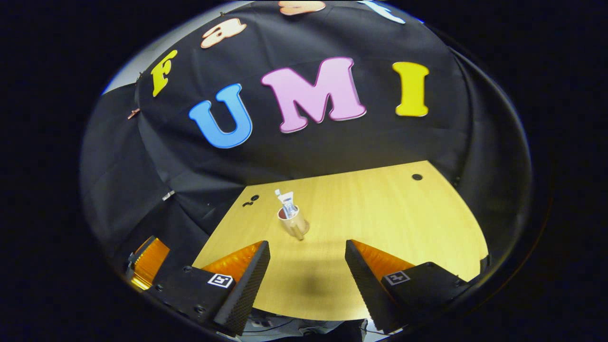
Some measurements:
**Question:** depth of the toothpaste located at [287, 203]
A rough figure will do. Tell me briefly.
**Answer:** Depth: 46 centimetres.

**Question:** Depth of the point at [215, 250] from the viewer? A rough figure will do. Answer in a sentence.
**Answer:** It's about 52 centimetres away.

**Question:** closest to cam between the point at [319, 234] and the point at [178, 137]? Answer in a sentence.
**Answer:** The point at [319, 234] is the nearer one.

**Question:** Judging from the image, how far is the toothpaste located at [287, 203] from the point at [319, 234]? A rough figure will do. Tell me briefly.
**Answer:** Just about 19 centimetres.

